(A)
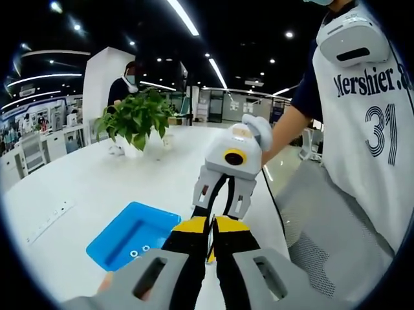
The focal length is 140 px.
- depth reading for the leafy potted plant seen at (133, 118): 46.5 cm
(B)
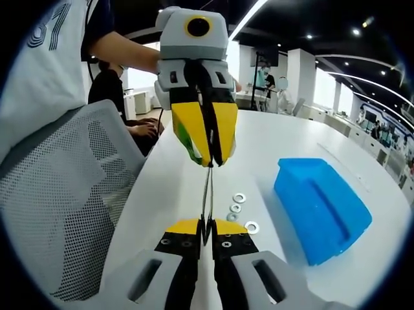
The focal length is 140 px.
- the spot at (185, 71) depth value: 12.1 cm
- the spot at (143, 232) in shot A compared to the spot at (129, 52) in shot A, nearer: The spot at (143, 232) in shot A
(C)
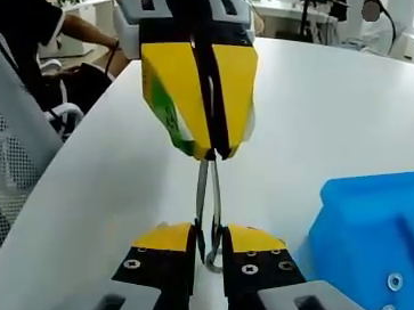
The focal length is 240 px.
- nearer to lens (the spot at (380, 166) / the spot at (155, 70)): The spot at (155, 70)
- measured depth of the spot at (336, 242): 12.1 cm
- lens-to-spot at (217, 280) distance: 14.5 cm
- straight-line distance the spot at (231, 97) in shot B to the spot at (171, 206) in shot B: 15.7 cm
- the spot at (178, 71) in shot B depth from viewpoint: 11.5 cm
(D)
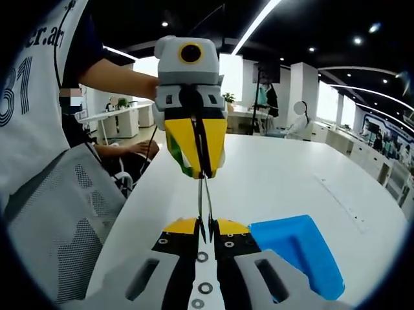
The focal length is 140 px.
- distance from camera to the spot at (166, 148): 55.7 cm
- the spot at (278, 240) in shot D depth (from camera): 18.7 cm
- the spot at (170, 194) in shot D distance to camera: 30.3 cm
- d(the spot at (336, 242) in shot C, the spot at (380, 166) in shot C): 16.8 cm
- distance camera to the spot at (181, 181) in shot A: 46.3 cm
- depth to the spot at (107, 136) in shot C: 26.3 cm
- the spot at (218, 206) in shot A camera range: 35.6 cm
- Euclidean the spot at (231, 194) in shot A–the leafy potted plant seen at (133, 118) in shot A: 47.0 cm
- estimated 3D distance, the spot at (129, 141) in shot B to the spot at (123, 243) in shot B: 20.1 cm
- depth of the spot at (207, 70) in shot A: 422.9 cm
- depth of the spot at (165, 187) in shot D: 32.6 cm
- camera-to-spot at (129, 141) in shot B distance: 25.0 cm
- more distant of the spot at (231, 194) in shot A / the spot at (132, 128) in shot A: The spot at (132, 128) in shot A
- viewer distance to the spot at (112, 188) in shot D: 24.6 cm
